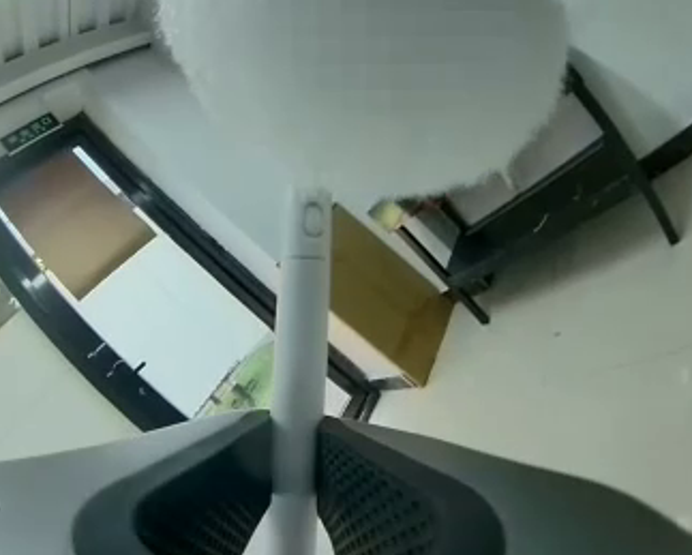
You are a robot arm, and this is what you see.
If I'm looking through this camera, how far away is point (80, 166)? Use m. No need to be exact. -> 1.57 meters.
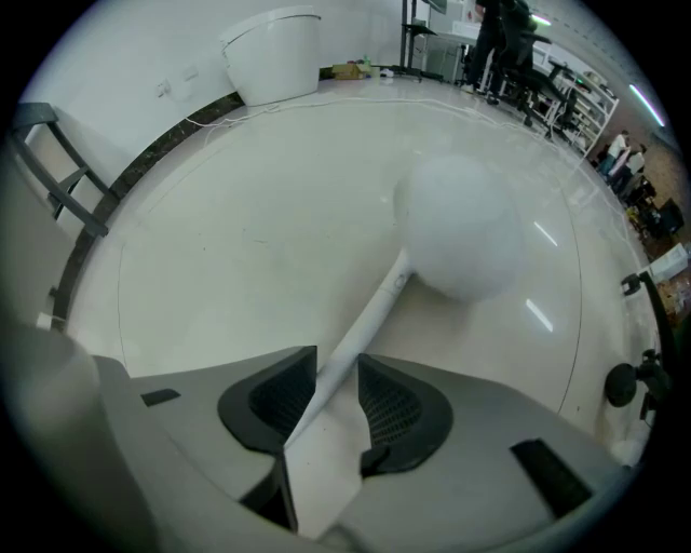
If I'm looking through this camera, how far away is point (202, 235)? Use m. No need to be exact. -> 0.20 meters.
